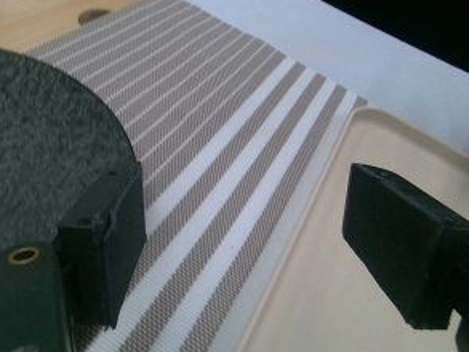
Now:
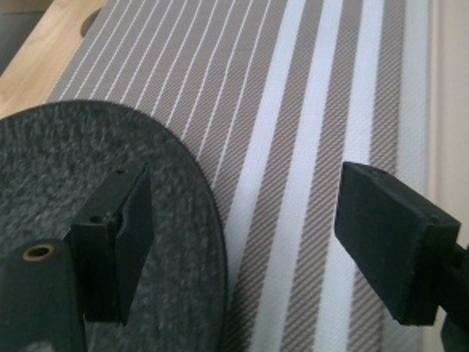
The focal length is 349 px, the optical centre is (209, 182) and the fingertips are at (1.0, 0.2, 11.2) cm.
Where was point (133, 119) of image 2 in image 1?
[102, 112]
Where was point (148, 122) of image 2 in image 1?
[112, 119]
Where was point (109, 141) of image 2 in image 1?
[71, 117]
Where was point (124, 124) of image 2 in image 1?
[92, 110]
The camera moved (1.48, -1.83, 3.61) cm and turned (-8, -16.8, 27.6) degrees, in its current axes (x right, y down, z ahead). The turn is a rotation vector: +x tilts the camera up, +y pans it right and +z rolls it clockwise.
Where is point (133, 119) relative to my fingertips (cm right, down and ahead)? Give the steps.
Same point in image 1: (102, 112)
Lens distortion: small
Corrected for the turn = (102, 112) rotated by (8, 16.8, -27.6) degrees = (172, 100)
Disparity in x = 172 - 133 = 39 px
Pixels from centre = 172 - 209 = -37 px
Depth = (focal length × move right - pixels from centre × move ahead) / disparity = (349 × 1.48 - (-37) × 3.61) / 39 = (516.52 - (-133.57)) / 39 = 650.09 / 39 = 16.7 cm
Right of the camera = (x - centre x) × depth / focal length = (133 - 209) × 16.7 / 349 = -3.6 cm
Down from the camera = (y - centre y) × depth / focal length = (119 - 182) × 16.7 / 349 = -3.0 cm
Offset = (right, down, depth) - fingertips = (-3.6, -3.0, 16.7) - (1.0, 0.2, 11.2) = (-4.6, -3.2, 5.5) cm
Between the fingers? no
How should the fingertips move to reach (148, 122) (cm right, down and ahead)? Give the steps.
Same point in image 1: (112, 119)
Lens distortion: small
Corrected for the turn = (112, 119) rotated by (8, 16.8, -27.6) degrees = (183, 101)
Disparity in x = 183 - 148 = 35 px
Pixels from centre = 183 - 209 = -26 px
Depth = (focal length × move right - pixels from centre × move ahead) / disparity = (349 × 1.48 - (-26) × 3.61) / 35 = (516.52 - (-93.86)) / 35 = 610.38 / 35 = 17.4 cm
Right of the camera = (x - centre x) × depth / focal length = (148 - 209) × 17.4 / 349 = -3.0 cm
Down from the camera = (y - centre y) × depth / focal length = (122 - 182) × 17.4 / 349 = -3.0 cm
Offset = (right, down, depth) - fingertips = (-3.0, -3.0, 17.4) - (1.0, 0.2, 11.2) = (-4.0, -3.2, 6.2) cm
Between the fingers? no
